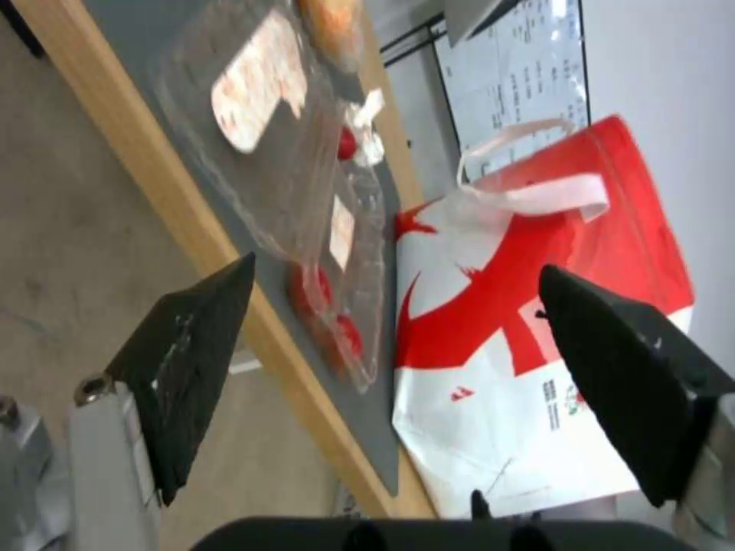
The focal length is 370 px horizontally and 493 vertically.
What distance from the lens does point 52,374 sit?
71.1 centimetres

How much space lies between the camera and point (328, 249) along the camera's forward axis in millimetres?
314

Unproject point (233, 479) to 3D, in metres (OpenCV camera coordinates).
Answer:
(-0.393, 0.451, 1.096)

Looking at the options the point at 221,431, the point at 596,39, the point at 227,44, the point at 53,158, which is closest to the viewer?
the point at 227,44

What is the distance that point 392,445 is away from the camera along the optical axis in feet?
1.177

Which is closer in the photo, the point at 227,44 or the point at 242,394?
the point at 227,44

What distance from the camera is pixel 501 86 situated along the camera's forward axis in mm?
2929

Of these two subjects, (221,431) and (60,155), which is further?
(221,431)

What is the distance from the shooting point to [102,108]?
0.155 metres

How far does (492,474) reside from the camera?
0.383m

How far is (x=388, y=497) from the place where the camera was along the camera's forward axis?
1.061 ft

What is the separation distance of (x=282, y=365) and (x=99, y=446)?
16.9 centimetres

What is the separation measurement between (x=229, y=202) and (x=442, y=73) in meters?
3.018

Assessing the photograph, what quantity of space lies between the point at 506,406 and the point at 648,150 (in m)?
2.874

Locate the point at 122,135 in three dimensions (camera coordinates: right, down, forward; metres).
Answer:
(-0.106, -0.046, 0.160)

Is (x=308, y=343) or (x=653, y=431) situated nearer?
(x=653, y=431)

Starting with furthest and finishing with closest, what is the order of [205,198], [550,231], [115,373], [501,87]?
[501,87] > [550,231] > [205,198] > [115,373]

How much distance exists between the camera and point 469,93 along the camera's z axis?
2972mm

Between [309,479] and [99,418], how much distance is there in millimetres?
1532

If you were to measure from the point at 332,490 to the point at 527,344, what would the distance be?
1.481 meters

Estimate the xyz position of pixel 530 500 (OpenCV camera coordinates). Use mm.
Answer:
(177, 181, 398)

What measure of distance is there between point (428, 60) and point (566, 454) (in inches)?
121.44

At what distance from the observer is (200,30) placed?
0.213 meters
